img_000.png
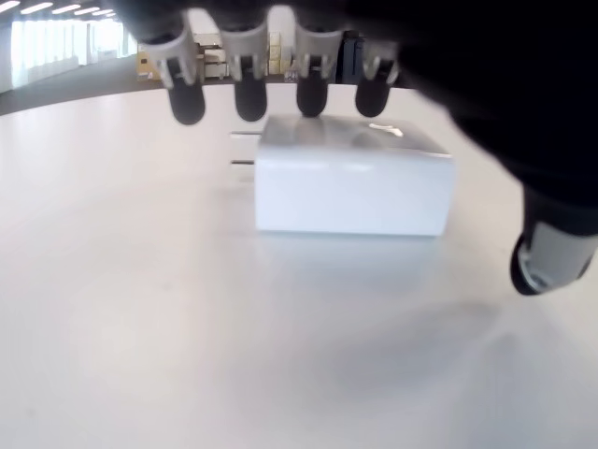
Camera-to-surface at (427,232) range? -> Approximately 0.140 meters
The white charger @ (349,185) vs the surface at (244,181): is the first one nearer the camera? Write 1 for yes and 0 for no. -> 1
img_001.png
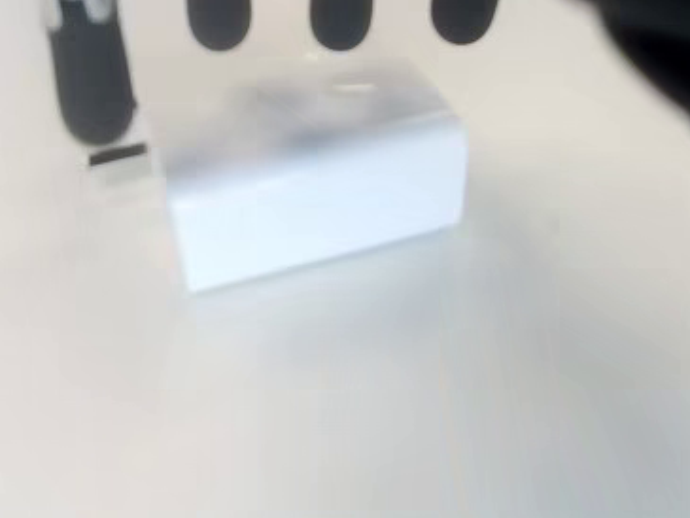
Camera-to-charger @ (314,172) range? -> Approximately 0.162 meters
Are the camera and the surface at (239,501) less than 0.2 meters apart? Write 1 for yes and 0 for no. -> 1
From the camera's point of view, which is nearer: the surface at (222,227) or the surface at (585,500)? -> The surface at (585,500)
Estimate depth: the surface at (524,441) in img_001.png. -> Approximately 0.145 meters
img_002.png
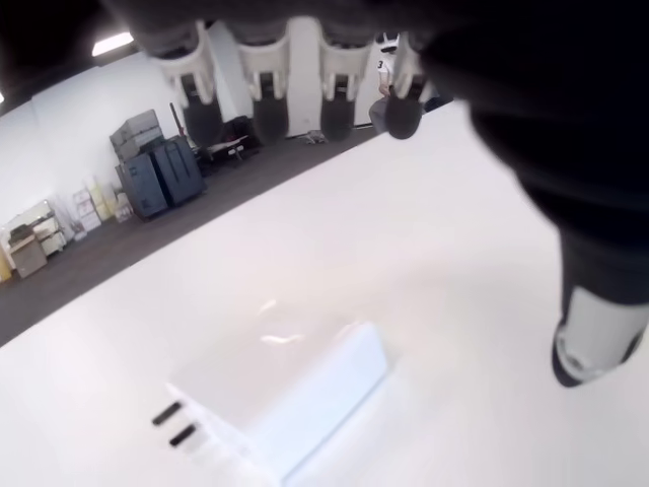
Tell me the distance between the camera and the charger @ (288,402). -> Approximately 0.117 meters
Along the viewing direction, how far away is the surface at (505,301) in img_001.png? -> Approximately 0.168 meters
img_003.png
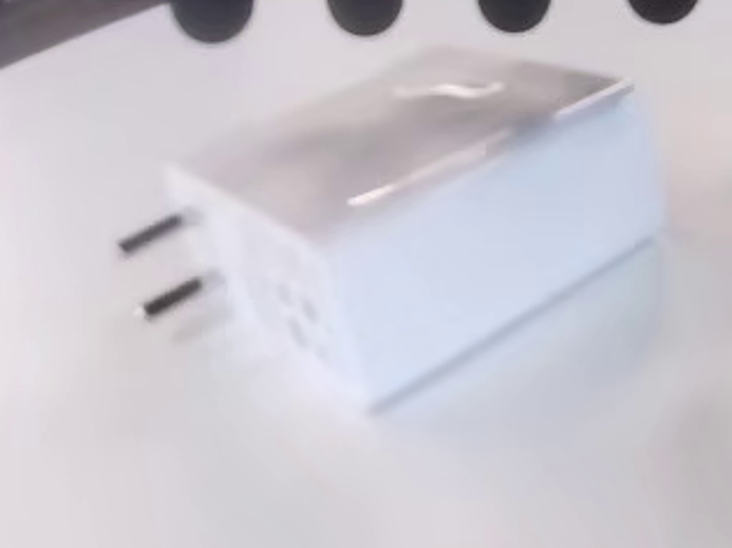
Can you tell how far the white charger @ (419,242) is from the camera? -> Approximately 0.127 meters
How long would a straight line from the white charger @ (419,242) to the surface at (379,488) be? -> Approximately 0.032 meters
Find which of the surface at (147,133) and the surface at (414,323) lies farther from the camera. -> The surface at (147,133)
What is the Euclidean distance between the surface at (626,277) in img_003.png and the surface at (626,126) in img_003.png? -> Approximately 0.025 meters
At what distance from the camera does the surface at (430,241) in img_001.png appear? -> Approximately 0.182 meters
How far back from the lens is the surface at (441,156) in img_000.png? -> Approximately 0.127 meters
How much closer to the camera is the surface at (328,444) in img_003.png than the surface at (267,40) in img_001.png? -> 0.116 meters
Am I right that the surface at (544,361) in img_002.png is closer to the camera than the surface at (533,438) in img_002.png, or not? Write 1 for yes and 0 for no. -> 0
